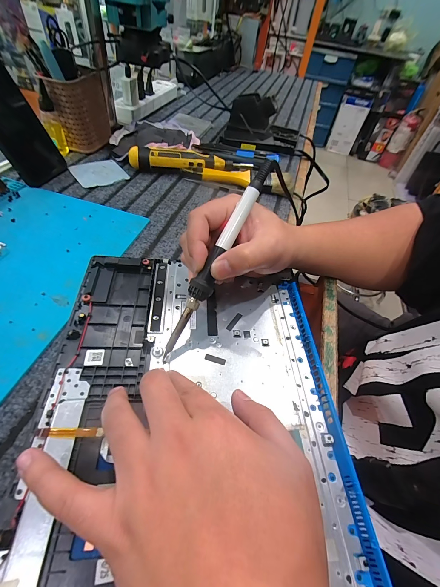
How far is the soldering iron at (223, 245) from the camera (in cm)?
24.2
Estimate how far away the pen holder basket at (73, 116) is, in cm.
46.6
